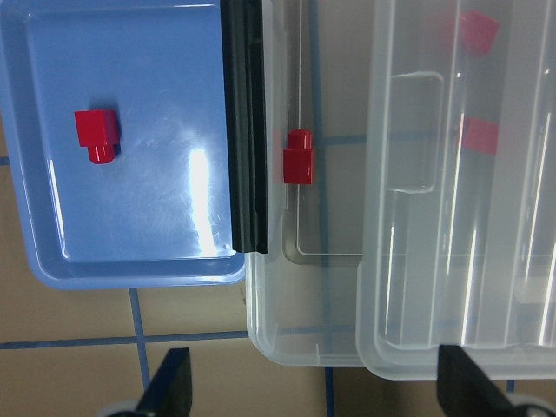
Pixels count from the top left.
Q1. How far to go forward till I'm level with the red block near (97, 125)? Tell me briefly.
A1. 0.282 meters from the fingertips.

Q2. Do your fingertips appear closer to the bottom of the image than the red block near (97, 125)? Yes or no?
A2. Yes.

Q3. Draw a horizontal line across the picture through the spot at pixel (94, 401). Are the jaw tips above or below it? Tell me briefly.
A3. In the picture, the jaw tips are above the spot at pixel (94, 401).

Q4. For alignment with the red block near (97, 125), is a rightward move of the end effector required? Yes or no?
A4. no

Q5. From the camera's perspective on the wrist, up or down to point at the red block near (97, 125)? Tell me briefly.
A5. Up from the camera's view.

